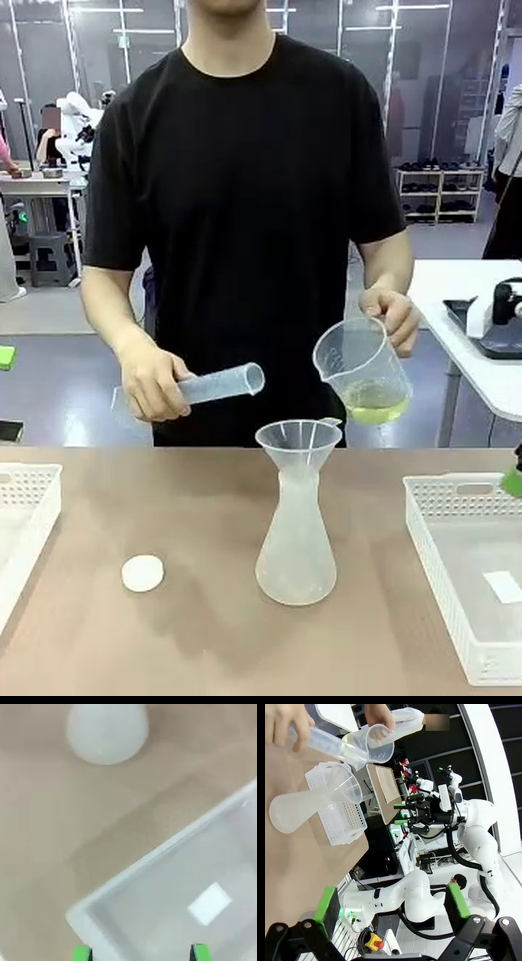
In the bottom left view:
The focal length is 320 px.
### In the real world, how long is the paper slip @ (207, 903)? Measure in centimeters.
About 5 cm.

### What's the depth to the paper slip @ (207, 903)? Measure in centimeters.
About 41 cm.

